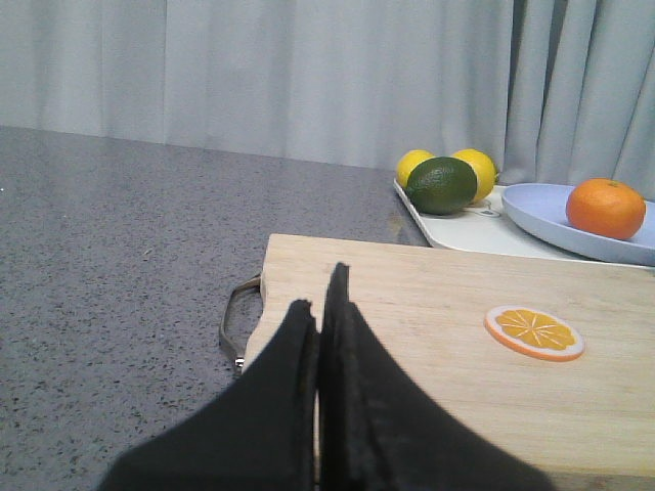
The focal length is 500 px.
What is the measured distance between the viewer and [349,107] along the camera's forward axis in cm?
75.4

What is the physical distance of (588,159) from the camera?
0.80 meters

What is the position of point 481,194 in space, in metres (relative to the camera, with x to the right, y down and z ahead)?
(0.186, -0.034, 0.612)

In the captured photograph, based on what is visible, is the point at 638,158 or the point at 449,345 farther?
the point at 638,158

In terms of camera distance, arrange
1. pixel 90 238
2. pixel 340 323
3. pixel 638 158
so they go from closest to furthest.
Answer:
pixel 340 323 < pixel 90 238 < pixel 638 158

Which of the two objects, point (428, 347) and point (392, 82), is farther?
point (392, 82)

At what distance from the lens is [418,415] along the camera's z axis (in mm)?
73

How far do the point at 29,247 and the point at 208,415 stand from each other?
37.5cm

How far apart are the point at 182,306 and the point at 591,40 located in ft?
2.36

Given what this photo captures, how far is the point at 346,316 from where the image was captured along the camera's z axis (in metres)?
0.11

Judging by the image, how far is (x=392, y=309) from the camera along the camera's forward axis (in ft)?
1.05

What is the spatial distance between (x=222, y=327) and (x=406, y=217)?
30.9 centimetres

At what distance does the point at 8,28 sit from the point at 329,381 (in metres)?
0.80

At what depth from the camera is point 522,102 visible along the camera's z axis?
0.75 meters

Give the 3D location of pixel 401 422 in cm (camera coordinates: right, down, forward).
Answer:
(1.0, 2.8, 7.0)

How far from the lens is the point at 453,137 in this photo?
0.78m

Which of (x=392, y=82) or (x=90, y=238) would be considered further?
(x=392, y=82)

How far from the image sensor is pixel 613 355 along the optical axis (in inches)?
11.72

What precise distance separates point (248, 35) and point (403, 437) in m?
0.72

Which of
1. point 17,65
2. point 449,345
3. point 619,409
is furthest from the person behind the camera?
point 17,65

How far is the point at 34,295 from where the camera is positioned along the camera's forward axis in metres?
0.32

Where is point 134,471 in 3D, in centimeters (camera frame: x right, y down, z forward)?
(-2.1, 2.7, 5.4)

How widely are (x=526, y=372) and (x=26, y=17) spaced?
30.00 inches
